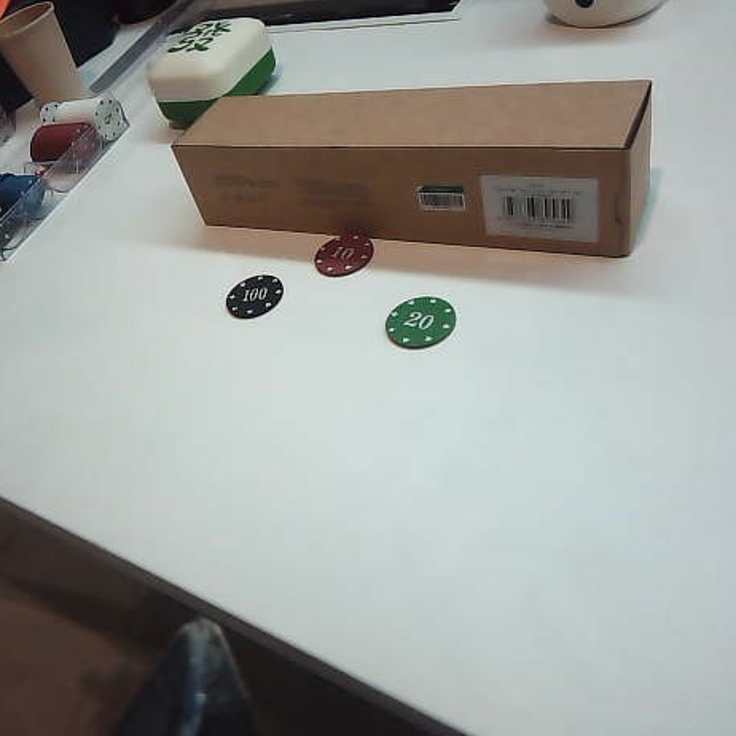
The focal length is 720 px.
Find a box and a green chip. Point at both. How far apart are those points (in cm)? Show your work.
Box: pixel (507, 164), depth ≈ 38.1 cm
Green chip: pixel (419, 322), depth ≈ 40.0 cm
Offset across the image ≈ 9.2 cm
Depth offset = 40.0 - 38.1 = 1.9 cm
Distance = √(offset across the image² + depth offset²) = √(9.2² + 1.9²) = 9.4 cm
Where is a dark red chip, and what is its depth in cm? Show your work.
Pixel: (348, 252)
Opposite edges: (316, 266), (372, 244)
Apparent span = √((372 - 316)² + (266 - 244)²) = 60 px
Actual span ≈ 3.8 cm
Distance = focal length · actual span / apparent span = 720 · 3.8 / 60 = 45.6 cm
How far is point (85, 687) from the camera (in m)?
1.056
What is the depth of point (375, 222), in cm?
45.7
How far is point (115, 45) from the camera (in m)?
0.885
